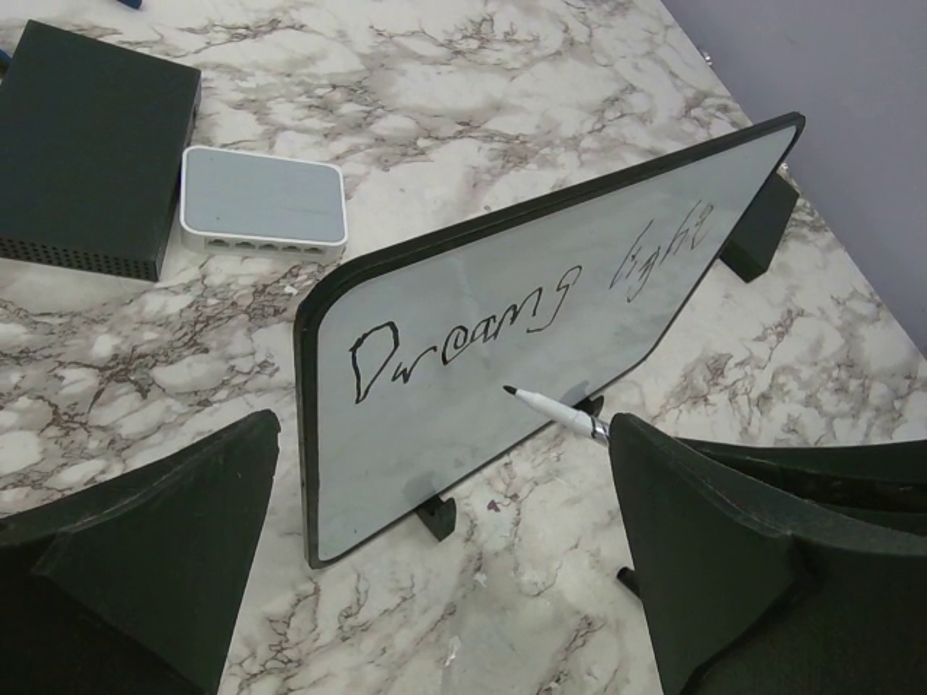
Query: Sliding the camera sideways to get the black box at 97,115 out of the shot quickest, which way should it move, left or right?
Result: Right
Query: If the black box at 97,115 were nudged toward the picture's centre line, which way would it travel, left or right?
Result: Right
